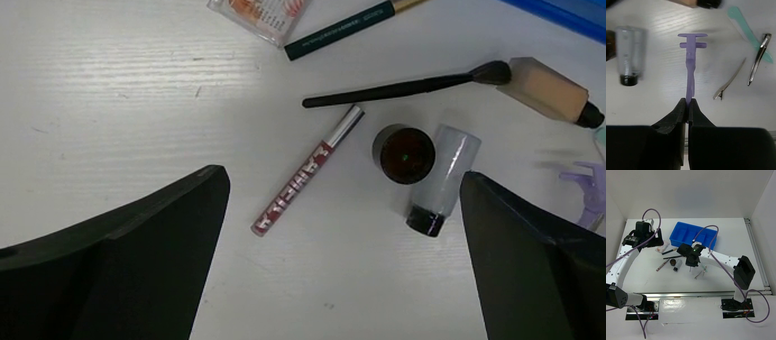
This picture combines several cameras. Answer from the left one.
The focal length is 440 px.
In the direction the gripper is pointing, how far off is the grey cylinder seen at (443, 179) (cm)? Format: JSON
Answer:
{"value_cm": 11.4}
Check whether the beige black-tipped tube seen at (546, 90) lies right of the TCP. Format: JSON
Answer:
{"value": true}
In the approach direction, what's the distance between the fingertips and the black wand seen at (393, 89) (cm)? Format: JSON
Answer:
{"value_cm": 17.3}
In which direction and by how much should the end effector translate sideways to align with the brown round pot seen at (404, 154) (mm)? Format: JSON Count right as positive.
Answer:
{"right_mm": 41}
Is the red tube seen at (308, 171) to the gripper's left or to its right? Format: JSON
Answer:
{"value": "left"}
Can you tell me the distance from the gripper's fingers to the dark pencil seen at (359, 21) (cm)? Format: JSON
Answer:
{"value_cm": 22.2}
